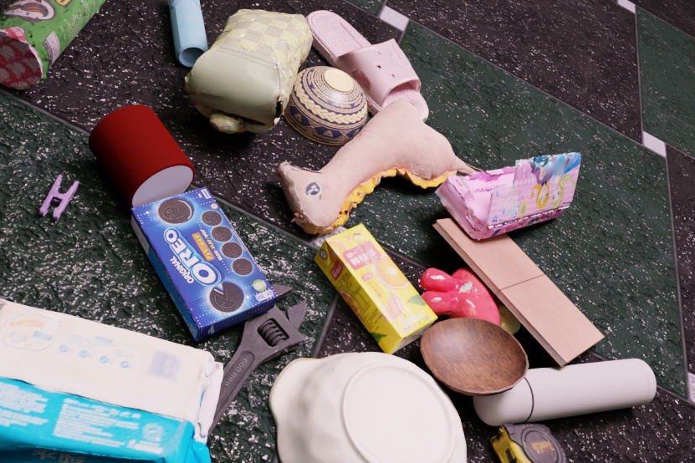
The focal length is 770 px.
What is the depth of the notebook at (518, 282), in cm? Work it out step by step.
Opposite edges: (449, 218), (577, 357)
Real span: about 22.1 cm
Span in pixels = sqrt((577 - 449)^2 + (357 - 218)^2) = 189 px
Distance = focal length * real span / span in pixels = 770 * 22.1 / 189 = 90.0 cm
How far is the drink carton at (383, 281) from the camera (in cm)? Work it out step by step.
Opposite edges: (333, 235), (415, 340)
Real span: about 14.0 cm
Span in pixels = sqrt((415 - 333)^2 + (340 - 235)^2) = 133 px
Distance = focal length * real span / span in pixels = 770 * 14.0 / 133 = 81.1 cm
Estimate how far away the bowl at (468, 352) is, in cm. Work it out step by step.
Opposite edges: (421, 354), (527, 355)
Real span: about 10.5 cm
Span in pixels = sqrt((527 - 421)^2 + (355 - 354)^2) = 106 px
Distance = focal length * real span / span in pixels = 770 * 10.5 / 106 = 76.3 cm
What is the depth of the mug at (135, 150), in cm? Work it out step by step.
Opposite edges: (111, 112), (169, 196)
Real span: about 10.5 cm
Span in pixels = sqrt((169 - 111)^2 + (196 - 112)^2) = 102 px
Distance = focal length * real span / span in pixels = 770 * 10.5 / 102 = 79.3 cm
